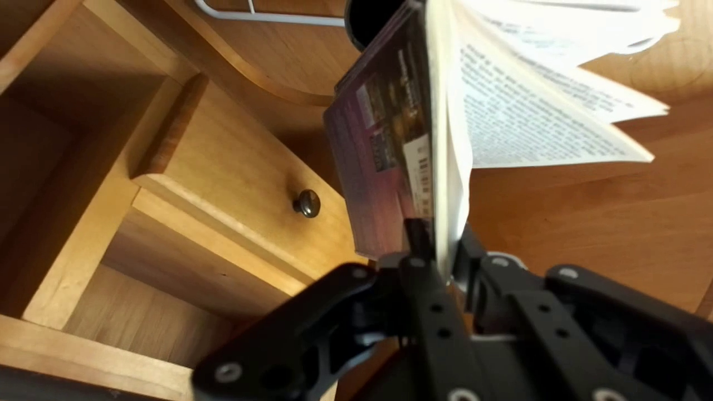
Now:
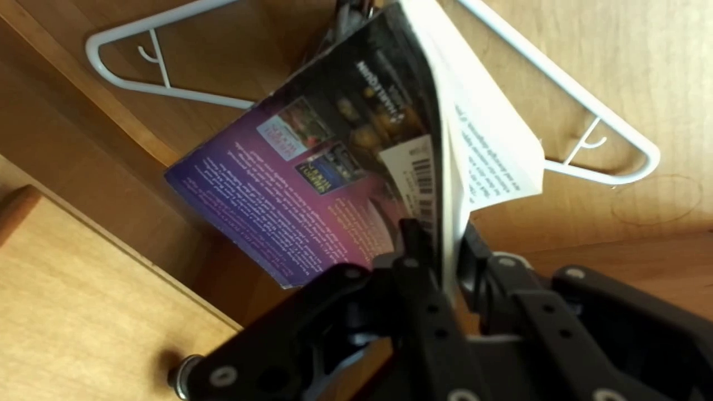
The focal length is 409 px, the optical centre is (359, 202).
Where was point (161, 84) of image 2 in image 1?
[248, 11]
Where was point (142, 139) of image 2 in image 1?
[234, 61]
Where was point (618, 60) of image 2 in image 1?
out of view
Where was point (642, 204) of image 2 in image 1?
[658, 71]
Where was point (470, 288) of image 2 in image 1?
on the gripper
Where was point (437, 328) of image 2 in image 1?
on the gripper
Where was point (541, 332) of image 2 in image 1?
on the gripper
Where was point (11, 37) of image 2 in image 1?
out of view
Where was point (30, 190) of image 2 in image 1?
[201, 75]
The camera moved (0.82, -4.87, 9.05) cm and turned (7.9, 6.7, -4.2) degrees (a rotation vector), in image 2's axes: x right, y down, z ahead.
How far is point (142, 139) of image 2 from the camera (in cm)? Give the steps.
Match in image 1: (234, 61)
Lens distortion: small
With the camera's turn undone = (234, 61) rotated by (-7.9, -6.7, 4.2) degrees = (194, 107)
Shift in x = 194 − 142 = 52 px
Pixels from centre = 194 − 359 = -165 px
Depth = (focal length × move right − pixels from centre × move ahead) ÷ shift = (409 × 0.82 − (-165) × 9.05) ÷ 52 = (335.38 − (-1493.25)) ÷ 52 = 1828.63 ÷ 52 = 35.2 cm
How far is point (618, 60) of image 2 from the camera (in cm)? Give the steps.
Match in image 1: out of view, so can't triangulate
Depth by eye ≈ 24.7 cm
